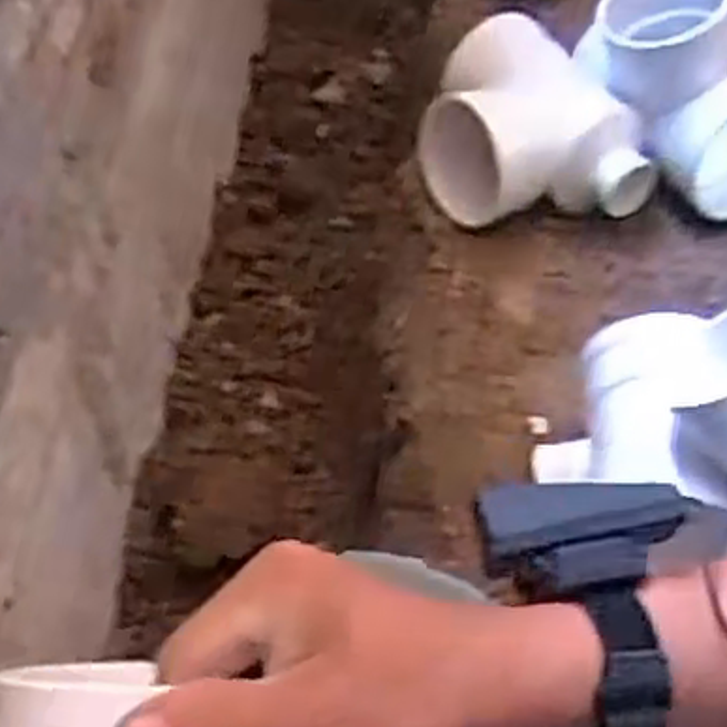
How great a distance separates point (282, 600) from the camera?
1.255ft

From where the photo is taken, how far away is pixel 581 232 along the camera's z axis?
117.3 cm

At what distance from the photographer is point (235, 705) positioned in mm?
358

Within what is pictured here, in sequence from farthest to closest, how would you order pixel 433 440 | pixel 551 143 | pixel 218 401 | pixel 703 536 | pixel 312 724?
pixel 218 401, pixel 551 143, pixel 433 440, pixel 703 536, pixel 312 724

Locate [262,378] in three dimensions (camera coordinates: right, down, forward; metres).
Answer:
(-0.115, 0.019, 1.421)

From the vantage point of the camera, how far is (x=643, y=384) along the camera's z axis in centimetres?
87.3

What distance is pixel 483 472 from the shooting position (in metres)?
0.976

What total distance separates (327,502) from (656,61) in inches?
20.95

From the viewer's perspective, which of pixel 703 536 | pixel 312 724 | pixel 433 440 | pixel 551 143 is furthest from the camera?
pixel 551 143

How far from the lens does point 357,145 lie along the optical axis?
164.7 centimetres

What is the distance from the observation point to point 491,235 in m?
1.163

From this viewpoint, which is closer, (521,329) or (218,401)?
(521,329)

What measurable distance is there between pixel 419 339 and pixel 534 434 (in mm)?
132

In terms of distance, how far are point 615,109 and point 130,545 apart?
627 millimetres

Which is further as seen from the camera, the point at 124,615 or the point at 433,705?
the point at 124,615

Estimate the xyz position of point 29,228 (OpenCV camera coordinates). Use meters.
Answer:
(-0.273, -0.109, 1.036)

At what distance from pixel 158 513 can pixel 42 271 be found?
31.4 cm

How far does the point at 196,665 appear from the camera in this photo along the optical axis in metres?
0.375

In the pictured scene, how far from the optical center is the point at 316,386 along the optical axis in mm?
1385

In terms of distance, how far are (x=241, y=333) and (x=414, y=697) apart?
1133 mm

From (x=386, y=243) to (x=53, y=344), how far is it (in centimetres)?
39.5

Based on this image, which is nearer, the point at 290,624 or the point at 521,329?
the point at 290,624

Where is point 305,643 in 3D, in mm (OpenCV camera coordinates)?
(-18, 86, 377)
